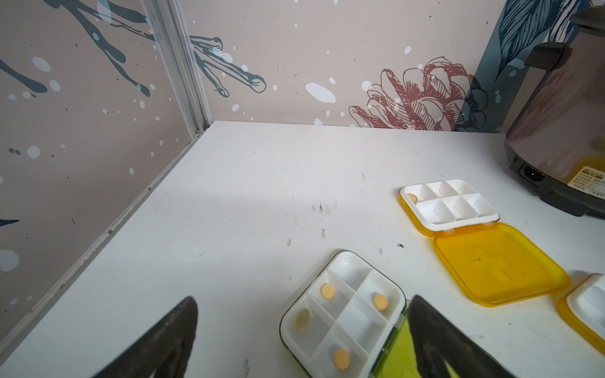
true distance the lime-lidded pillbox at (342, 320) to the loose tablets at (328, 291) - 0.9 inches
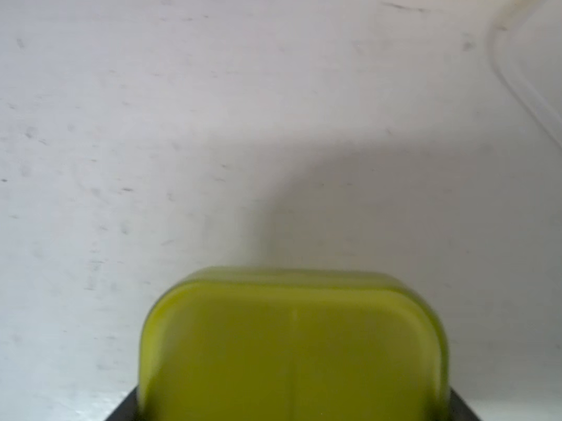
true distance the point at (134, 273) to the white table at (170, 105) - 2.4 inches
